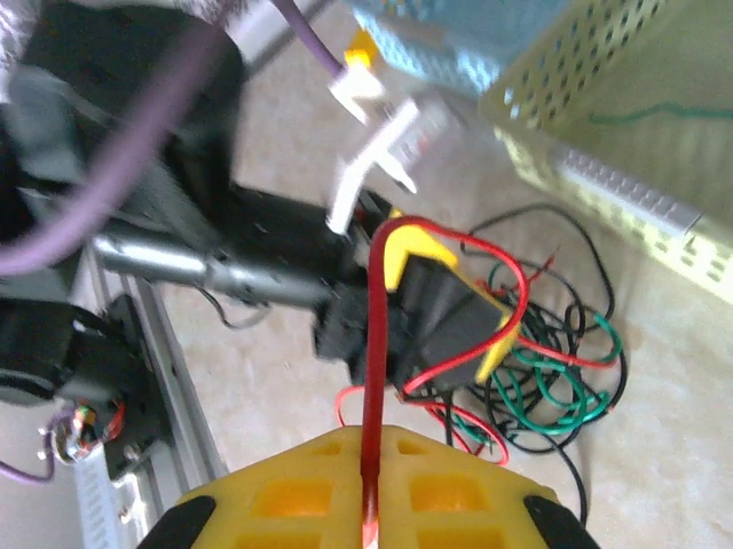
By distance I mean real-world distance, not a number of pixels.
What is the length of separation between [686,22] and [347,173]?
1.011 feet

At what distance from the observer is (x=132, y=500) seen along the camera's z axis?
385mm

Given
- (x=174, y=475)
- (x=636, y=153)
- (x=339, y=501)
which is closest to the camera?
(x=339, y=501)

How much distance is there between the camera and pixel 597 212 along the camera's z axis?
0.924ft

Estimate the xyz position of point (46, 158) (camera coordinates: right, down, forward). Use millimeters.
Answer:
(-107, -40, 148)

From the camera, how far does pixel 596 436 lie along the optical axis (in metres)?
0.253

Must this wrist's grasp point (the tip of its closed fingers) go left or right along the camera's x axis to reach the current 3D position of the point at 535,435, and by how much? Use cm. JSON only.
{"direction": "right", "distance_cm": 10.0}

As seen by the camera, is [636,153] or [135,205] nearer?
[135,205]

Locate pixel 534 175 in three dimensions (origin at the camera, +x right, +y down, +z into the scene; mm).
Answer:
(117, -72, 313)

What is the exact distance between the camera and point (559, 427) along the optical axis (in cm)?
25.4

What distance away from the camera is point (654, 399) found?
9.71 inches

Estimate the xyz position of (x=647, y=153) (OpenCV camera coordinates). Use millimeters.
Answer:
(189, -85, 300)

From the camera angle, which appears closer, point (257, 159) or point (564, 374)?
point (564, 374)

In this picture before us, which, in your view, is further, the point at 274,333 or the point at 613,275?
the point at 274,333

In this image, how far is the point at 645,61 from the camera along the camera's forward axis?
12.91 inches

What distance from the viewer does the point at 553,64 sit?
0.966 feet

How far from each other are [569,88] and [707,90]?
0.283ft

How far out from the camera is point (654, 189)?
210 millimetres

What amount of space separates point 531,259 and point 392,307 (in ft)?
0.520

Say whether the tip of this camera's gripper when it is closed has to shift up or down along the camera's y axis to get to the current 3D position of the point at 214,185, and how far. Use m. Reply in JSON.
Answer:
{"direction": "up", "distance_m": 0.070}

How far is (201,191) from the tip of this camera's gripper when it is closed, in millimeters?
113

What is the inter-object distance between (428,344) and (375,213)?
0.080m

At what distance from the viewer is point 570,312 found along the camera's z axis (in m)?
0.283

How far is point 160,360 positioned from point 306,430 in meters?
0.190

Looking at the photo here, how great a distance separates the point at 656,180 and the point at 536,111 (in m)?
0.091

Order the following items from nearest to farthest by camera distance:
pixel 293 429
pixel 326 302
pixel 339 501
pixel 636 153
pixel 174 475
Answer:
pixel 339 501 < pixel 326 302 < pixel 636 153 < pixel 293 429 < pixel 174 475

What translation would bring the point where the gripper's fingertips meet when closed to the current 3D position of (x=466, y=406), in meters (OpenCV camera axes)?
(0.064, 0.047, 0.198)
